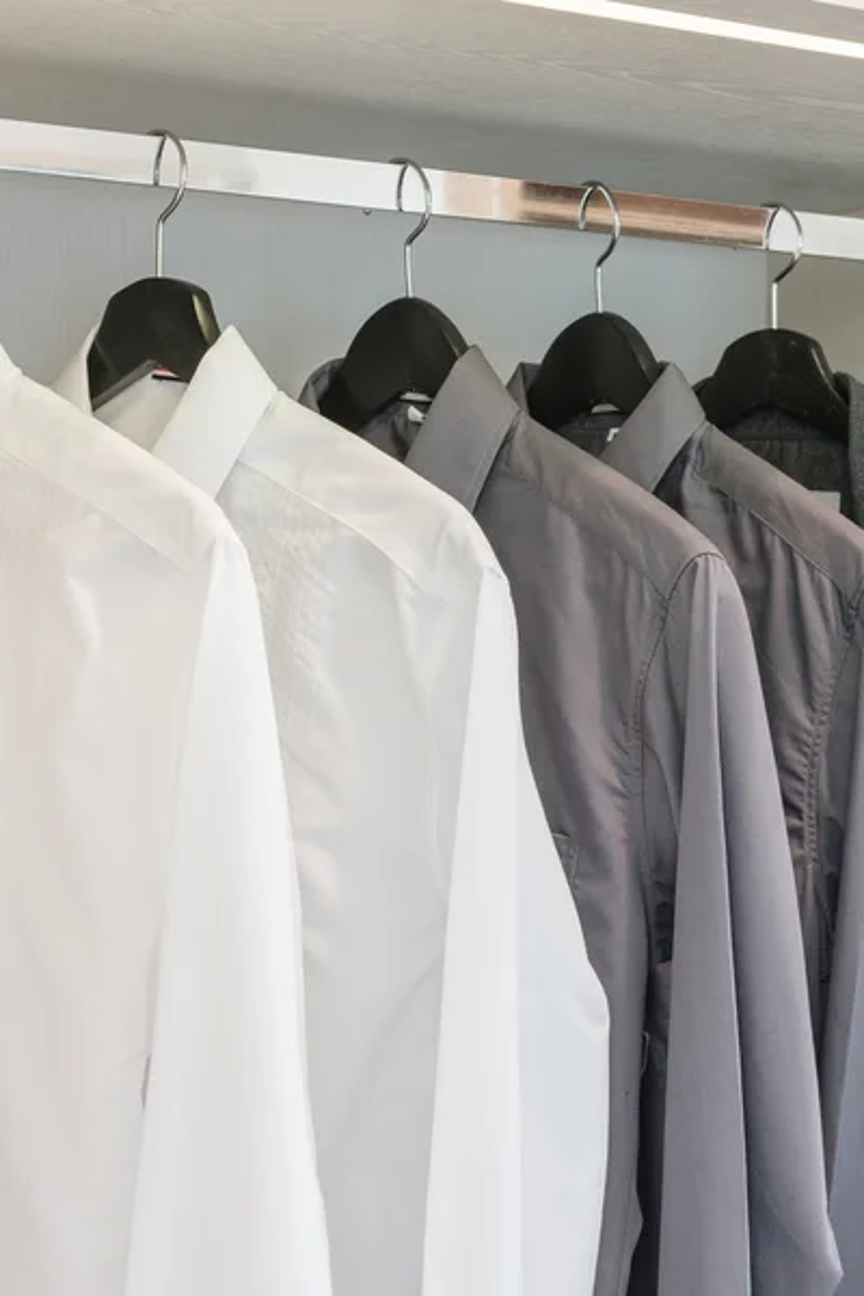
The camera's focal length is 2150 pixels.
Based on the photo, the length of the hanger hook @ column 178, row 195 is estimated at 0.09 m.
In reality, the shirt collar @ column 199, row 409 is 0.12 m wide.
